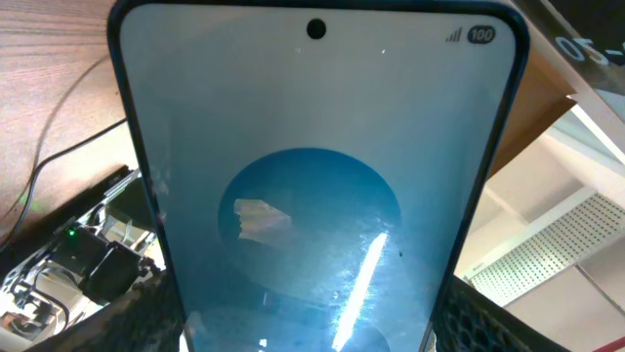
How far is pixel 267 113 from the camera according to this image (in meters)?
0.064

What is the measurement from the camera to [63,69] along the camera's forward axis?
28.5 centimetres

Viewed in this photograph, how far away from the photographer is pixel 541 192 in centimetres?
256.9

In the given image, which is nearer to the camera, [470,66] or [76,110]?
[470,66]

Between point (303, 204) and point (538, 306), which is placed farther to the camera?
point (538, 306)

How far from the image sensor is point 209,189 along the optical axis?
0.072 m

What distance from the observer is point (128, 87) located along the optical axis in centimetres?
6.3

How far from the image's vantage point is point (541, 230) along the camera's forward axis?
8.433 feet

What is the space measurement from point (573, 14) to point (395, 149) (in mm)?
819

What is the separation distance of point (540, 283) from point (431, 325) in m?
2.922

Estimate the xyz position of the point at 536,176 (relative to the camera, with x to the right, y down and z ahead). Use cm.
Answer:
(179.8, 0.0, 252.6)

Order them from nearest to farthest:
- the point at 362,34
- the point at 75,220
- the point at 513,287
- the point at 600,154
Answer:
the point at 362,34
the point at 75,220
the point at 600,154
the point at 513,287

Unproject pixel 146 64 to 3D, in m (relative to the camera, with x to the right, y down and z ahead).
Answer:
(-0.032, -0.022, 0.060)

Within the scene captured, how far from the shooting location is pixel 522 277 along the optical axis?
2540mm

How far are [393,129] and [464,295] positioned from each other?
4.6 cm

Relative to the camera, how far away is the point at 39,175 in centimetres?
36.9

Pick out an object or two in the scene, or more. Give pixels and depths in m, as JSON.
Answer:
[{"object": "phone", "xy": [312, 186], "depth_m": 0.071}]

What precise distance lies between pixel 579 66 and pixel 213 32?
1002 millimetres
